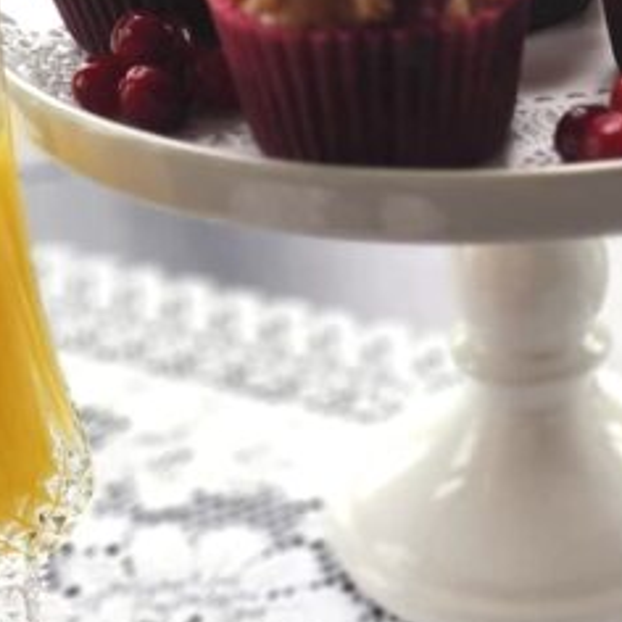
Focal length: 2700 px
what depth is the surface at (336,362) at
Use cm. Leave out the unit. 85.6
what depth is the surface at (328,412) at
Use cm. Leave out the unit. 83.2
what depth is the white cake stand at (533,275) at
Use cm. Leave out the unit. 72.8
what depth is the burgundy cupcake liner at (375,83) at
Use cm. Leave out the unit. 62.7
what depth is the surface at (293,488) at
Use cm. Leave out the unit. 79.5
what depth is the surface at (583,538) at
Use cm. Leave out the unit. 73.1
